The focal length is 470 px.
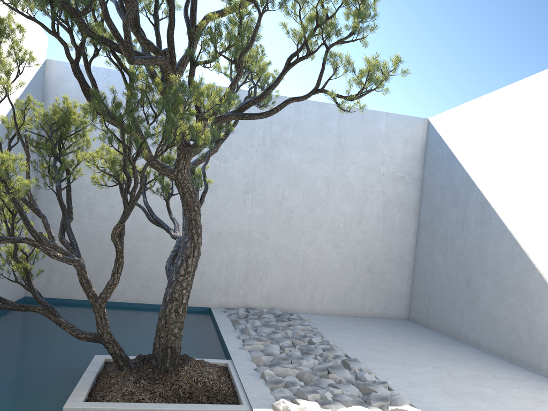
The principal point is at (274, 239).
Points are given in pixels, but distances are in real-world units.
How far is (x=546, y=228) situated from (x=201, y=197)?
310 centimetres

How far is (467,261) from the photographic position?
17.4 feet

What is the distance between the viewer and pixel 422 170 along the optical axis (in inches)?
254

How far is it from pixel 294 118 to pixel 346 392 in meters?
3.94

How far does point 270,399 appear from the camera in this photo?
2.86 meters

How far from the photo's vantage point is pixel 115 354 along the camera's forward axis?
9.42 ft

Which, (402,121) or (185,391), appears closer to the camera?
(185,391)

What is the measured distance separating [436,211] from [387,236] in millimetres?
721

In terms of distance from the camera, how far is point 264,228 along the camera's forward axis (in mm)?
6032

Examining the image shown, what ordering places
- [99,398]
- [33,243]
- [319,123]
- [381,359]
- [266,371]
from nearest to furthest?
1. [33,243]
2. [99,398]
3. [266,371]
4. [381,359]
5. [319,123]

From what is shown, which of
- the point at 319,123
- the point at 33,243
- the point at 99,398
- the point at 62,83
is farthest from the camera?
the point at 319,123

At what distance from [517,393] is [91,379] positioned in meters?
2.99

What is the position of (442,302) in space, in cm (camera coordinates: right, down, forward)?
(203, 75, 572)

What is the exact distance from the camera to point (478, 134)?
17.4ft

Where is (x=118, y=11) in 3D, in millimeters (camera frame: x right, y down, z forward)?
(-959, -1403, 2909)

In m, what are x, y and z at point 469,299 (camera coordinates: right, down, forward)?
(2.15, 0.66, 5.20)

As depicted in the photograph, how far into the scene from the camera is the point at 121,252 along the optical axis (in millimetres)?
2769

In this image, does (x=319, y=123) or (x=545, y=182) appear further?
(x=319, y=123)

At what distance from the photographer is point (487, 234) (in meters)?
5.00

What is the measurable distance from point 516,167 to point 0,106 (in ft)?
16.0

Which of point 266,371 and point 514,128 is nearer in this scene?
point 266,371

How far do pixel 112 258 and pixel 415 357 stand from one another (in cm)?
360

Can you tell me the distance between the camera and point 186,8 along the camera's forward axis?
242 centimetres
